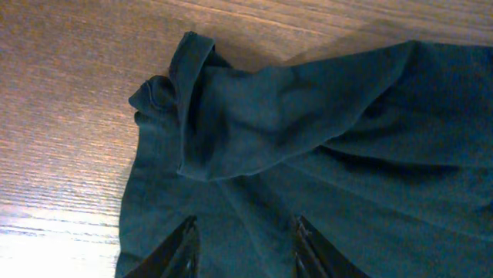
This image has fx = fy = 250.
How far forward, along the gripper's axis, is the dark green garment at 343,141 from the tips of the jaws? (in m) Format: JSON
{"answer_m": 0.072}

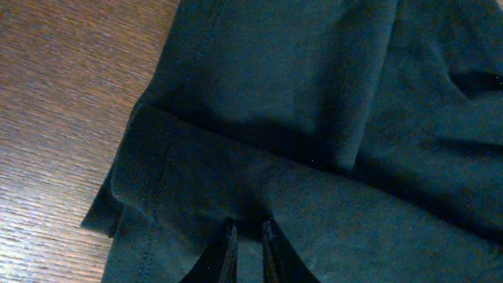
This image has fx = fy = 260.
How far forward, along the gripper's axis, is the garment at 317,116 from the tips of the jaws? (in m) Format: JSON
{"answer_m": 0.034}

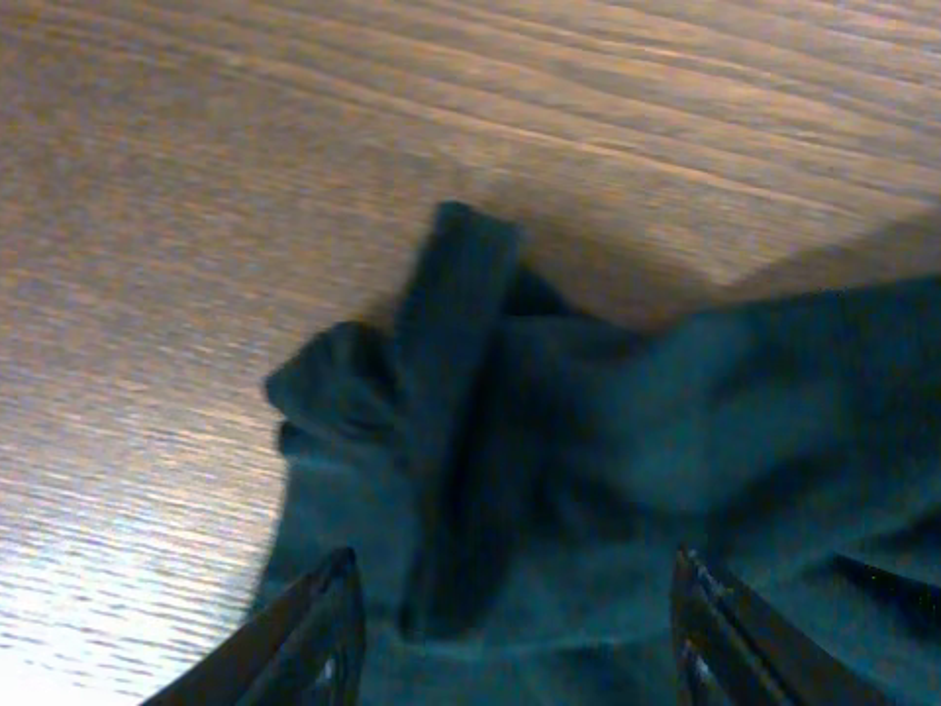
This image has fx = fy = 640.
How far forward, along the gripper's axis, is the dark green garment at 879,440 from the tips of the jaws? (in m) Format: JSON
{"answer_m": 0.034}

